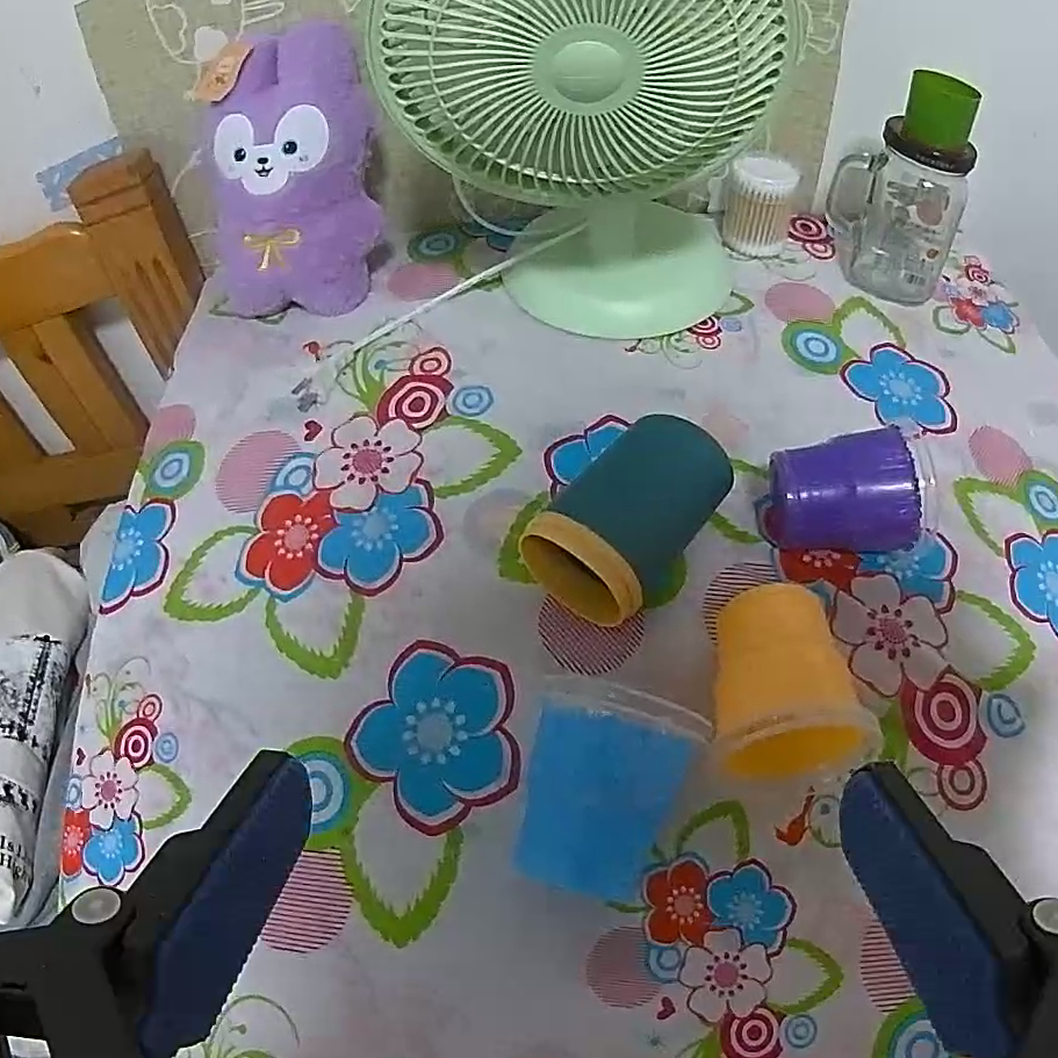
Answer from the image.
Would choosing the blue cup seen at column 602, row 794 be an error if the request was for whichever of the blue cup seen at column 602, row 794 and the purple cup seen at column 846, row 487 is further right in the image? Answer: Yes.
Counting pixel columns from the left edge, does the blue cup seen at column 602, row 794 sit in a lower-numbered column than the orange cup seen at column 785, row 688? Answer: Yes.
To shift the view from the purple cup seen at column 846, row 487 toward the dark teal cup seen at column 628, row 519, should the camera pan right or left? Answer: Left.
